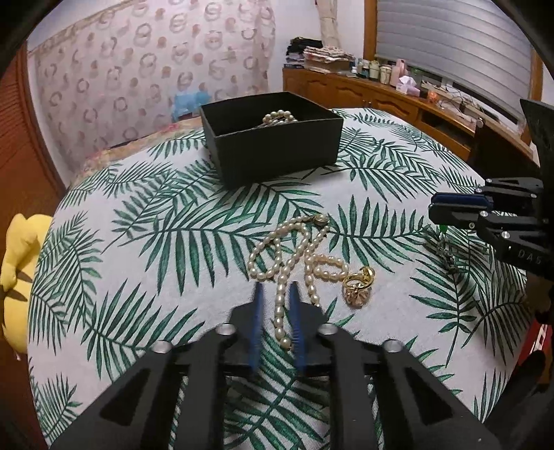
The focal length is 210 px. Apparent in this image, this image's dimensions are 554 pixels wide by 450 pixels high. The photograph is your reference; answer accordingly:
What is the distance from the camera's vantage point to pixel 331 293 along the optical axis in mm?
131

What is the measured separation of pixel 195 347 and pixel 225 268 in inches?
3.15

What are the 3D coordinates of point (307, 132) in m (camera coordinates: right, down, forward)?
(0.028, -0.094, 0.179)

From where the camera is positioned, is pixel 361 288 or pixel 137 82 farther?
pixel 137 82

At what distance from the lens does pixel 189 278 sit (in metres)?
0.137

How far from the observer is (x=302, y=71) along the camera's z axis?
60.20 inches

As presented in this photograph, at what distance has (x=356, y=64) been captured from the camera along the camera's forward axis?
130.2cm

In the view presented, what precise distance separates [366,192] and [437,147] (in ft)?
0.846

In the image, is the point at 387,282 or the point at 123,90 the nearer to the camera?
the point at 387,282

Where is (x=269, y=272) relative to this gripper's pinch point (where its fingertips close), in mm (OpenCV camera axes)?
(-5, -10, 8)

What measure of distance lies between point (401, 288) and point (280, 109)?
26.6 cm

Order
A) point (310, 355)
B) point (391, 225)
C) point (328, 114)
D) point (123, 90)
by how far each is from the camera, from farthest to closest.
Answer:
point (123, 90) > point (328, 114) > point (391, 225) > point (310, 355)

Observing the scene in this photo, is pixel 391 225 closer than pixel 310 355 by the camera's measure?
No

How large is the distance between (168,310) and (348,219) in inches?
6.06

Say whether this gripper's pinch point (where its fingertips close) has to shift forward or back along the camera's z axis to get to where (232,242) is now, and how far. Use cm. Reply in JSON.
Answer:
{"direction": "forward", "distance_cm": 2.6}

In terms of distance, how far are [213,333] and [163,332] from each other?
65mm

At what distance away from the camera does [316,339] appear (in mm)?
76

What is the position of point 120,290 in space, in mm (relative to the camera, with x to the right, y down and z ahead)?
(-120, 43, 127)

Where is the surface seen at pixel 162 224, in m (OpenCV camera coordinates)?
(-0.101, -0.010, 0.170)

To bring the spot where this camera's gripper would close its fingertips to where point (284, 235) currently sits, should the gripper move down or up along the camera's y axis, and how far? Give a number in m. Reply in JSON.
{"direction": "up", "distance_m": 0.034}

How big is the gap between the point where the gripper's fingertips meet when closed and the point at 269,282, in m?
0.009

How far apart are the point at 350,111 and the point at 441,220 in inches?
13.20

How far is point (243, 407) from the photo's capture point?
86 mm

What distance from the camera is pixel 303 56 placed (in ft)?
4.797

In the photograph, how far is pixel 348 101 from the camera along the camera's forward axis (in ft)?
4.267

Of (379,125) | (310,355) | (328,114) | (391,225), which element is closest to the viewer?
(310,355)

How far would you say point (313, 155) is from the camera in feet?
0.671
